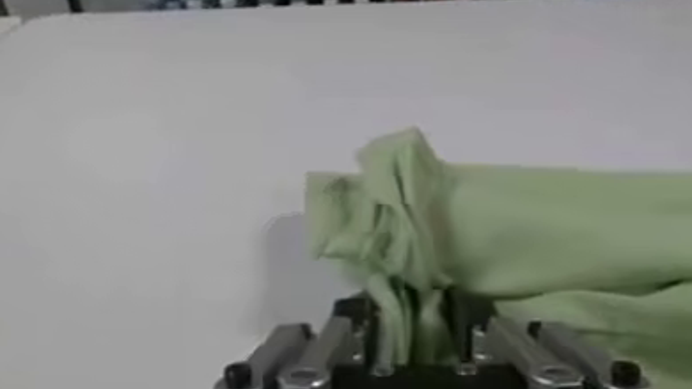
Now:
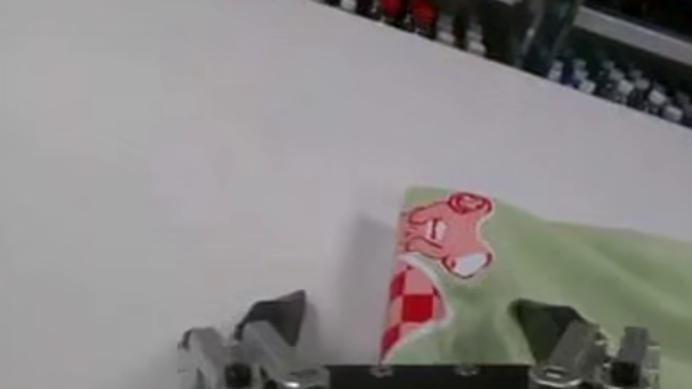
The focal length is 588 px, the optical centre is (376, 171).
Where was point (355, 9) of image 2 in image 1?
[371, 5]
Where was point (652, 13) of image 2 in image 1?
out of view
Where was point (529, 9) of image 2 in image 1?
out of view
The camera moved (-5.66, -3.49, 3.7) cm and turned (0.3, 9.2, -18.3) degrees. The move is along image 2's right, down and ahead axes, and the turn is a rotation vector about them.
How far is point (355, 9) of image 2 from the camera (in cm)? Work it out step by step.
Same point in image 1: (371, 5)
Lens distortion: small
Corrected for the turn = (371, 5) rotated by (-0.3, -9.2, 18.3) degrees = (330, -1)
Parallax in x = 330 − 355 = -25 px
Pixels from centre = 330 − 376 = -46 px
Depth = (focal length × move right − pixels from centre × move ahead) / parallax = (588 × (-5.66) − (-46) × 3.7) / (-25) = (-3328.08 − (-170.2)) / (-25) = -3157.88 / (-25) = 126.3 cm
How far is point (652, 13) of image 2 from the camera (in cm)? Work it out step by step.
Same point in image 1: out of view, so can't triangulate
Estimated depth ≈ 125.5 cm
